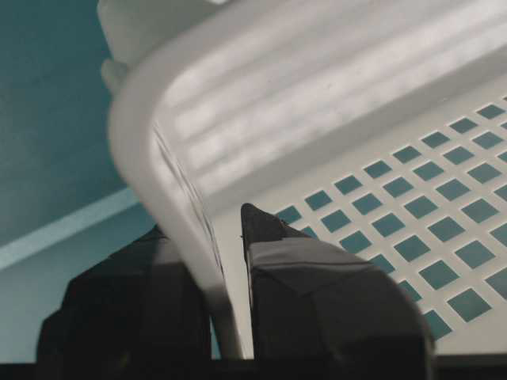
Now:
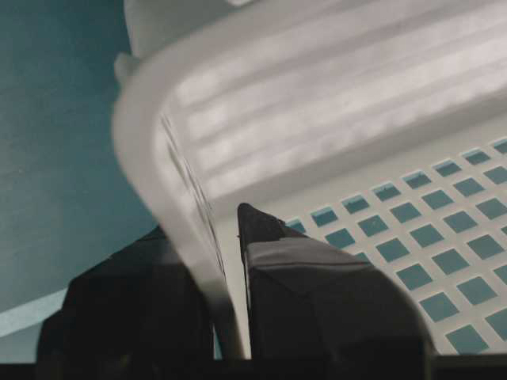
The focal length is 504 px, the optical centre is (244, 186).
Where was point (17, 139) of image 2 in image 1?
out of view
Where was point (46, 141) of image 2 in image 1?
[19, 118]
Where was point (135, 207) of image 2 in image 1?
[91, 164]
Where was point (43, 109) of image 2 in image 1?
[15, 95]
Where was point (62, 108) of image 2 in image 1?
[29, 93]
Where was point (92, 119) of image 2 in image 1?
[51, 99]
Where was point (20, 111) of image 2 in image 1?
out of view
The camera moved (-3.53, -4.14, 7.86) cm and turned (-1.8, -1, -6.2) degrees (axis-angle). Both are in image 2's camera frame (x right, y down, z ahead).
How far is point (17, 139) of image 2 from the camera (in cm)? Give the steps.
In image 1: out of view, so can't triangulate
Estimated depth: about 19.6 cm
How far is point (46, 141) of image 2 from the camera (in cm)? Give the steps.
In image 1: (19, 118)
Lens distortion: small
With the camera's turn undone = (19, 118) rotated by (1.8, 1, 6.2) degrees = (38, 79)
Disparity in y = 79 - 141 = -62 px
Pixels from centre = 79 - 186 = -107 px
Depth = (focal length * move down - pixels from centre * move ahead) / disparity = (504 * (-4.14) - (-107) * 7.86) / (-62) = (-2086.56 - (-841.02)) / (-62) = -1245.54 / (-62) = 20.1 cm
